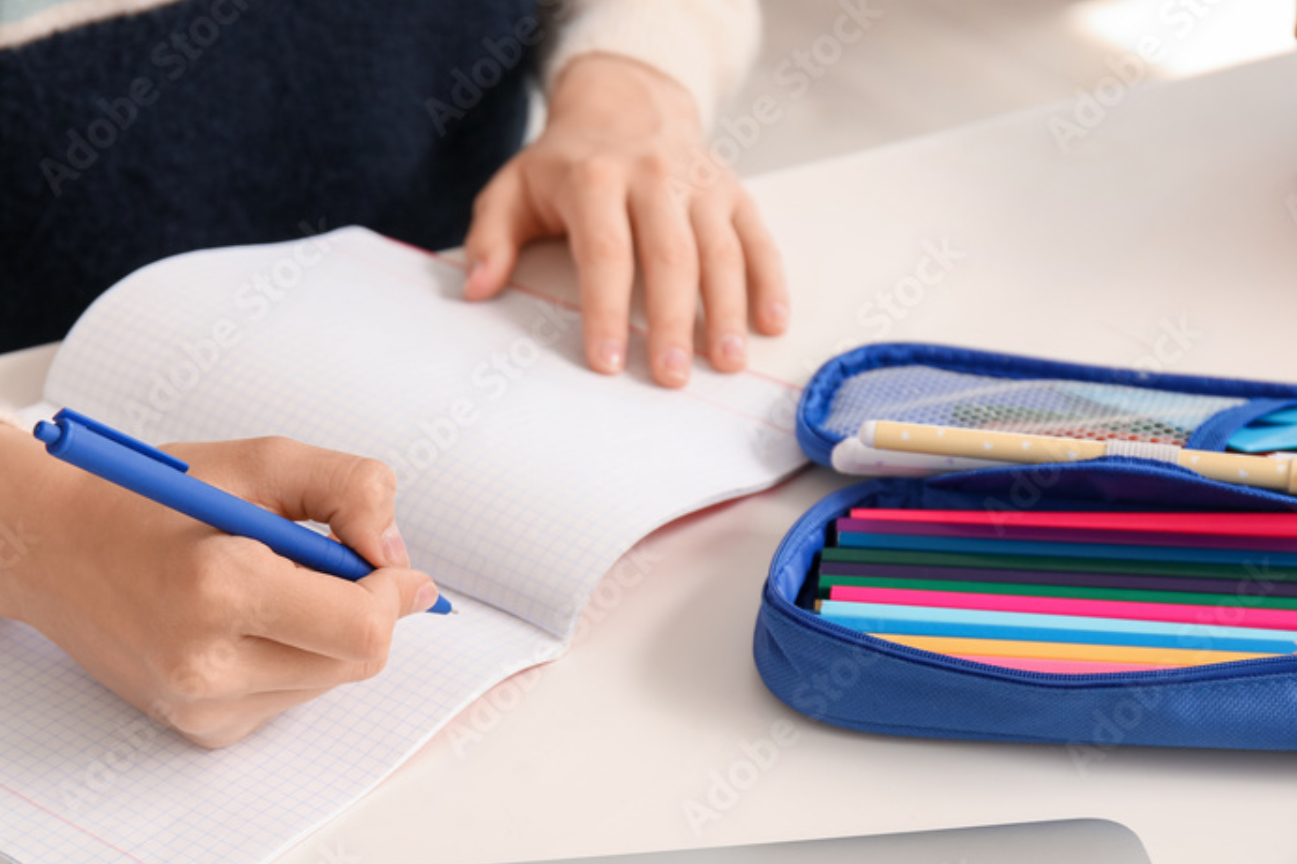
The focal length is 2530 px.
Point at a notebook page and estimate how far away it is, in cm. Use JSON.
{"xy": [428, 403], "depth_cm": 78.5}
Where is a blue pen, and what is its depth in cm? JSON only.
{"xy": [193, 493], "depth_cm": 65.9}
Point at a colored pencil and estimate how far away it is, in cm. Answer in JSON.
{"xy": [1194, 523], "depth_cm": 71.9}
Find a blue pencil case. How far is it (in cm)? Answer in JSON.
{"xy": [1125, 484], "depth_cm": 72.5}
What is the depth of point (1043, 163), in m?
0.965
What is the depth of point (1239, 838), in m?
0.665
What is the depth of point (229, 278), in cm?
84.9
